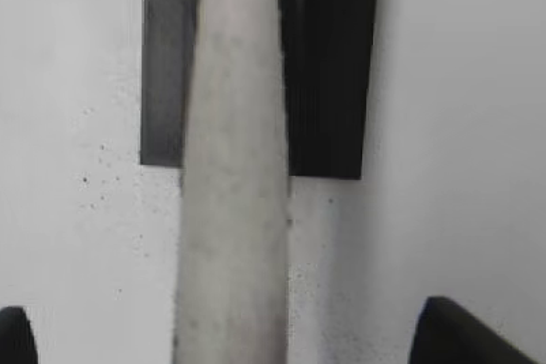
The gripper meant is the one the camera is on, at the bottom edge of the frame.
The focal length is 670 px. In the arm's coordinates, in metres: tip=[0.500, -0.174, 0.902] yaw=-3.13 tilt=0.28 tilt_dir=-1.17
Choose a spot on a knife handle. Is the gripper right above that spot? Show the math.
Knife handle: pixel (230, 160)
Where the gripper would land: (226, 356)
Error right in the image ~ 0.002 m
Error up in the image ~ 0.038 m
Image right, in the arm's axes = (cos(yaw), sin(yaw)) = (cos(-3.13), sin(-3.13)) = (-1.000, -0.012)
Image up, in the arm's axes = (-sin(yaw), cos(yaw)) = (0.012, -1.000)
Move = error right * image right + error up * image up = 0.002 * (-1.000, -0.012) + 0.038 * (0.012, -1.000) = (-0.002, -0.038) m
Target = tip + move = (0.500, -0.174) + (-0.002, -0.038) = (0.498, -0.212) m
Length of the move = sqrt((-0.002)**2 + (-0.038)**2) = 0.038 m
Lined up (within 0.02 m)? 0.038 >= 0.02, so no
